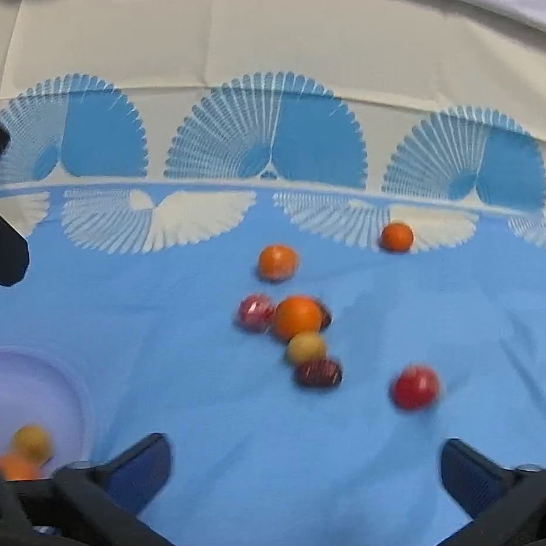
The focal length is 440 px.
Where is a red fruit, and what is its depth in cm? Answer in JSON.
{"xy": [415, 388], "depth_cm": 28.6}
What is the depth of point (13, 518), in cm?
6.2
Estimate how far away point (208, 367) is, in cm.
32.0
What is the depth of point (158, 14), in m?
0.452
